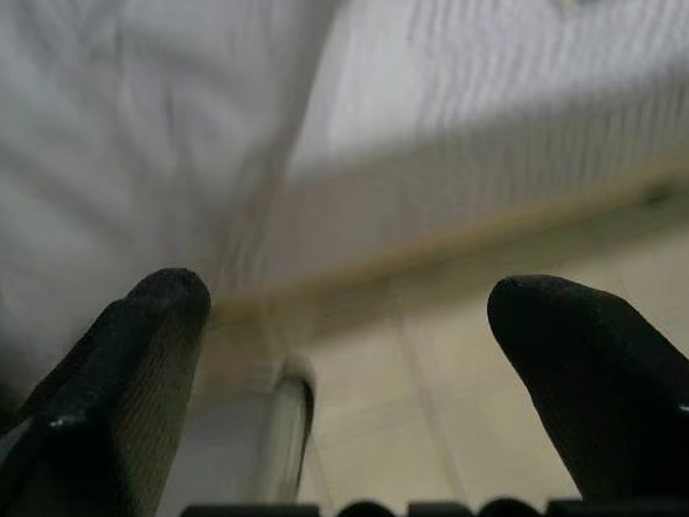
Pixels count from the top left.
which is nearer, the spot at (120, 474) or the spot at (11, 155)
A) the spot at (120, 474)
B) the spot at (11, 155)
Answer: A)
Which is at a greater distance from the camera, the spot at (316, 19) or the spot at (662, 31)?
A) the spot at (662, 31)
B) the spot at (316, 19)
Answer: A)
closest to cam between the spot at (233, 132) and the spot at (402, 107)?
A) the spot at (233, 132)
B) the spot at (402, 107)
Answer: A)
How far from the camera would you say the spot at (612, 233) is?
A) 1346 mm
B) 827 mm
Answer: B)
Compute the norm of the vector from the spot at (120, 474) to the spot at (233, 132).
A) 278 mm
B) 477 mm
Answer: A)
